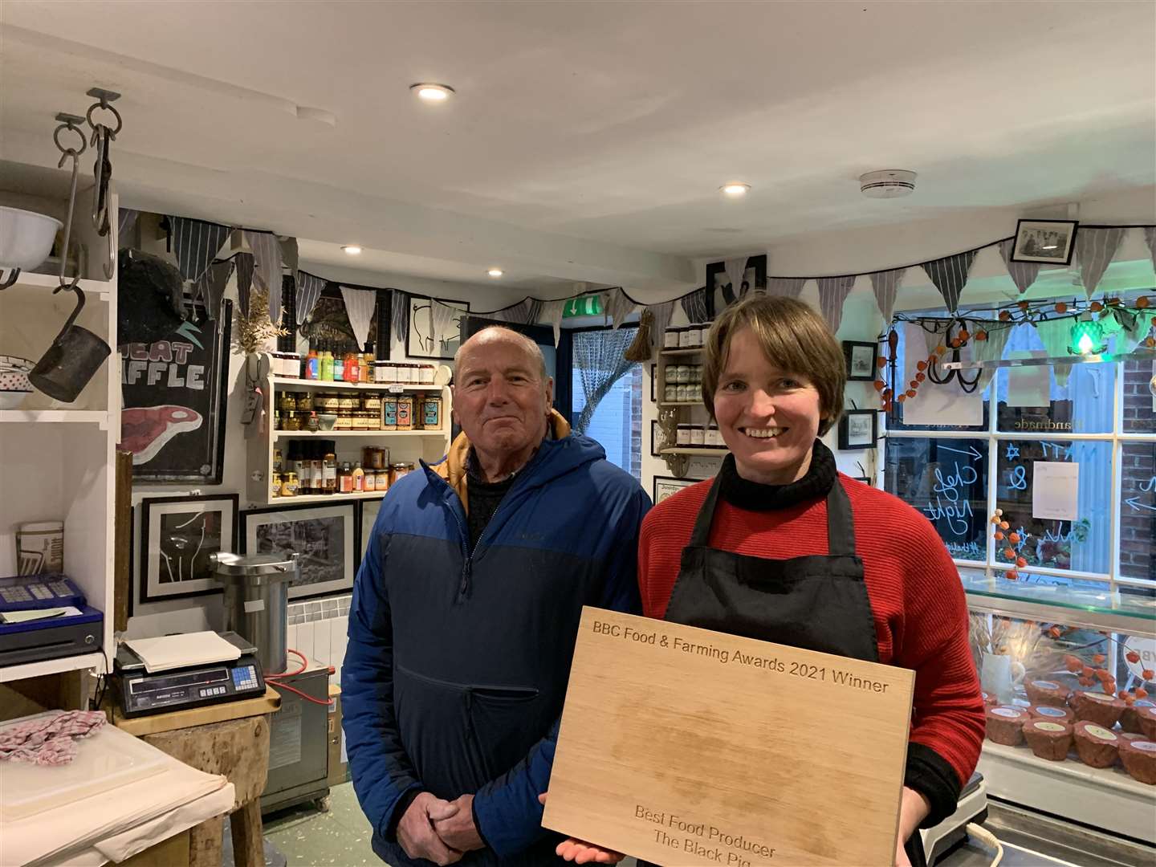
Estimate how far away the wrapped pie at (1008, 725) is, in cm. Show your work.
Edge pixels: (986, 716), (1029, 716)
Real size ≈ 17.8 cm
Apparent size = 1029 - 986 = 43 px
Focal length ≈ 850 px
Distance from the camera = focal length * real size / apparent size = 850 * 17.8 / 43 = 351.9 cm
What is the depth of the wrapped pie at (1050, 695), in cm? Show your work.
Edge pixels: (1025, 690), (1070, 693)
Real size ≈ 18.7 cm
Apparent size = sqrt((1070 - 1025)^2 + (693 - 690)^2) = 45 px
Distance from the camera = focal length * real size / apparent size = 850 * 18.7 / 45 = 353.2 cm
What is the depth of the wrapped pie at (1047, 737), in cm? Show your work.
Edge pixels: (1023, 734), (1072, 734)
Real size ≈ 19.3 cm
Apparent size = 1072 - 1023 = 49 px
Distance from the camera = focal length * real size / apparent size = 850 * 19.3 / 49 = 334.8 cm
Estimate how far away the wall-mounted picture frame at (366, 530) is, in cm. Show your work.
Edge pixels: (380, 498), (361, 556)
Real size ≈ 32.0 cm
Apparent size = sqrt((380 - 361)^2 + (556 - 498)^2) = 61 px
Distance from the camera = focal length * real size / apparent size = 850 * 32.0 / 61 = 445.9 cm
